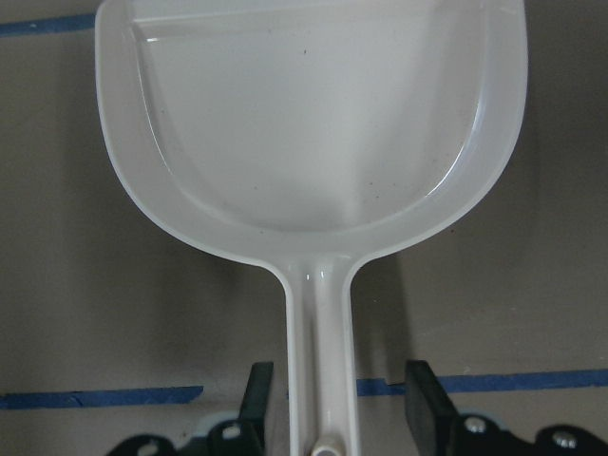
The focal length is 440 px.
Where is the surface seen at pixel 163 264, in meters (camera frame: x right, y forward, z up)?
(-0.093, 0.288, -0.024)

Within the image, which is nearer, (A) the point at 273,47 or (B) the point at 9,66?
(A) the point at 273,47

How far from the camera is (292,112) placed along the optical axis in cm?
27.8

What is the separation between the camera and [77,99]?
294 millimetres

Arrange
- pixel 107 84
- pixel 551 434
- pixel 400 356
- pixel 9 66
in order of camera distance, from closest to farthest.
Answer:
pixel 551 434, pixel 107 84, pixel 400 356, pixel 9 66

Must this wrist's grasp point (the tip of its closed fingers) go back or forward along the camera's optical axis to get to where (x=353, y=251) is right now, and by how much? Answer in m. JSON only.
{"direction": "forward", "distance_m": 0.063}

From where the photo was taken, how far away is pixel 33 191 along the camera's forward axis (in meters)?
0.29

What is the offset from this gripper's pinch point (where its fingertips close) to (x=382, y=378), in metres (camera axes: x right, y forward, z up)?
(0.036, 0.117, -0.037)

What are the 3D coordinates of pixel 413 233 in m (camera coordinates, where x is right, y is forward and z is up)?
(0.055, 0.224, -0.003)

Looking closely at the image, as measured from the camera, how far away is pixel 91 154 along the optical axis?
29.2 cm

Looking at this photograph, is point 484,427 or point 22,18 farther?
point 22,18

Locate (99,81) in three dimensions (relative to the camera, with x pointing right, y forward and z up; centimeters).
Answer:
(-11.8, 25.1, 8.4)

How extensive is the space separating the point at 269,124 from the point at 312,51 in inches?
2.07

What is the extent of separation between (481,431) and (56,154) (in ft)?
0.97

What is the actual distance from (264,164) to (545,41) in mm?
191

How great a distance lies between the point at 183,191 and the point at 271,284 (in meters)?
0.08

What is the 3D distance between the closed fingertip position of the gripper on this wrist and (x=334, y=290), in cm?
6.0

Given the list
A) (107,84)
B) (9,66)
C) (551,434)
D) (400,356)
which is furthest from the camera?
(9,66)

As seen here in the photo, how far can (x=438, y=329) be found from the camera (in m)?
0.28

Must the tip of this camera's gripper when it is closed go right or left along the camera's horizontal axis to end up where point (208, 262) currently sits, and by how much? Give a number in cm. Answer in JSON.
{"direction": "left", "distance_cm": 7.5}

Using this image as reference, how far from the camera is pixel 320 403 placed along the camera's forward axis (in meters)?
0.20

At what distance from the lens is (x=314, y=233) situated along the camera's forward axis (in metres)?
0.27

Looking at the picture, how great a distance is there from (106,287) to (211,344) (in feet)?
0.26

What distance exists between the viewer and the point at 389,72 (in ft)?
0.90

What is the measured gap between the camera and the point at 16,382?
293mm

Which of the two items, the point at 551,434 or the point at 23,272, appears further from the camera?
the point at 23,272

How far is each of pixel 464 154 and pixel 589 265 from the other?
106 millimetres
